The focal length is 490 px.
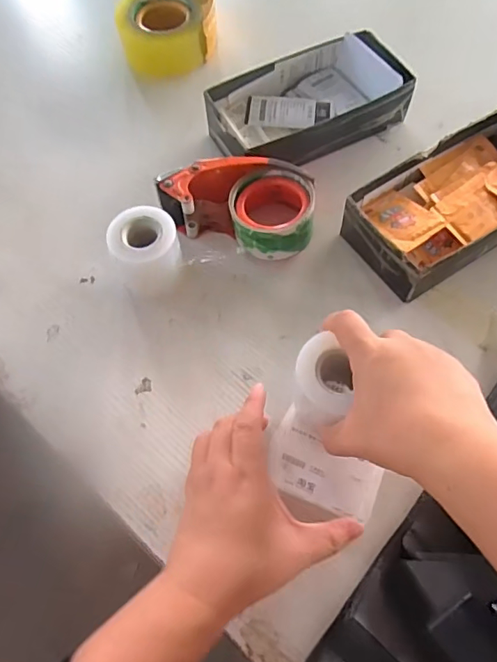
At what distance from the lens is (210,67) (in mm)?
638

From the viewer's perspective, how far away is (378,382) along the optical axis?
0.314m

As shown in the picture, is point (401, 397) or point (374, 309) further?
point (374, 309)

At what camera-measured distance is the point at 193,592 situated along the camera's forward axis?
305 mm

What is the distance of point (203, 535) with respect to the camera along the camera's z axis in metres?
0.327

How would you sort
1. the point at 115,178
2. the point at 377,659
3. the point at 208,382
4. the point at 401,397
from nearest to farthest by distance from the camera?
the point at 401,397, the point at 377,659, the point at 208,382, the point at 115,178

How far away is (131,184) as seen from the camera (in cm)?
56.4

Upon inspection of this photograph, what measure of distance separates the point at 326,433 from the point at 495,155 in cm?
35.1

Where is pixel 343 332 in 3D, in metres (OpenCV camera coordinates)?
(0.067, 0.001, 0.350)

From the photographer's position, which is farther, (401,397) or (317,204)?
(317,204)

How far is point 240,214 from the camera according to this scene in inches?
18.95

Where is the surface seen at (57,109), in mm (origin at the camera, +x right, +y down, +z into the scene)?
(-226, -262, 585)

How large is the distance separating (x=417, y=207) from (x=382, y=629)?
14.09 inches

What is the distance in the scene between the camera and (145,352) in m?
0.465

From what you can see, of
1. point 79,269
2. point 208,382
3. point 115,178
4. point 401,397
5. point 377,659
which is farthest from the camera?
point 115,178

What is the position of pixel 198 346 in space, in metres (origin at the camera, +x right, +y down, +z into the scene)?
(-0.047, 0.015, 0.465)

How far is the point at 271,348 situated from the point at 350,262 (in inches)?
4.93

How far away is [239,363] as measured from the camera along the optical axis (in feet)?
1.490

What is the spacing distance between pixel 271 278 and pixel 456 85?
367mm

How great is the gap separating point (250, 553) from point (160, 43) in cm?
57.7

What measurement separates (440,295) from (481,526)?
0.284 m

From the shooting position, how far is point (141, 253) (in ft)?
1.450
